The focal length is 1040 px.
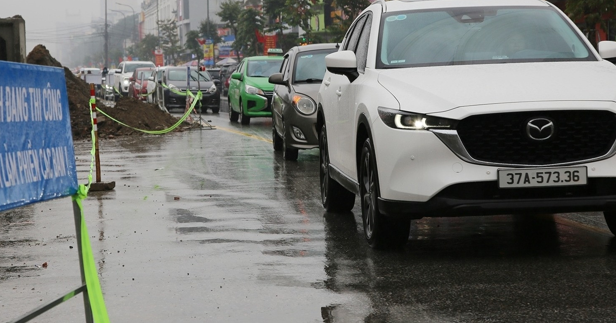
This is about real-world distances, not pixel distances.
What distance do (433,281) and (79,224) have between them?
2711 mm

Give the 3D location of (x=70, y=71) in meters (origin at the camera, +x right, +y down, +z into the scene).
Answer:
(-8.50, -3.23, 37.03)

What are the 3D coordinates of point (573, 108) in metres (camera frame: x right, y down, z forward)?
(1.67, -0.34, 6.56)

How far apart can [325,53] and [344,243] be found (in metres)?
8.70

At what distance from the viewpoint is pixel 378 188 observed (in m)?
7.02

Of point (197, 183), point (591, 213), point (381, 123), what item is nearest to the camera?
point (381, 123)

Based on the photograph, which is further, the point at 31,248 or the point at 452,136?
the point at 31,248

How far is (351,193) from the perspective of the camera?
9.61 metres

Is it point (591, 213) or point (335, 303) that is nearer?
point (335, 303)

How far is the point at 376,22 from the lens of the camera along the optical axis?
8360mm

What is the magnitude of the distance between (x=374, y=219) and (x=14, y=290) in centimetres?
249

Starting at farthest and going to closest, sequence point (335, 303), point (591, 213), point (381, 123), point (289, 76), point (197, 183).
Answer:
point (289, 76) > point (197, 183) > point (591, 213) > point (381, 123) > point (335, 303)

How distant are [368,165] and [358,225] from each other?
139cm

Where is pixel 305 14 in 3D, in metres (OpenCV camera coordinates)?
(-0.19, -9.51, 67.30)

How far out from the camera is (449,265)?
22.1 ft

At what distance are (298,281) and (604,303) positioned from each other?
72.1 inches

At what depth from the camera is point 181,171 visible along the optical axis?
14448 mm

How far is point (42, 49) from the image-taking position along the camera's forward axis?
32.9 m

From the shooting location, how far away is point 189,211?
1004 cm

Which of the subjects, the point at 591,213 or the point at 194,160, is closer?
the point at 591,213

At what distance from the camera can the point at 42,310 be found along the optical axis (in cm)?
376

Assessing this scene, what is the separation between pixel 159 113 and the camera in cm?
2774

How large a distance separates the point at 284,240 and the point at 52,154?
4226 mm
